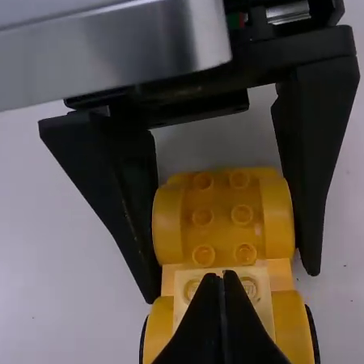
Up-down offset from the TCP line to the yellow taxi @ 224,219, per the wrist camera? Reply in plain English. Answer: In the tool frame, the up-or-down offset from the tool line to the yellow taxi @ 224,219 is 0.010 m up.
After going 0.05 m forward, am I still short of the yellow taxi @ 224,219? Answer: No.
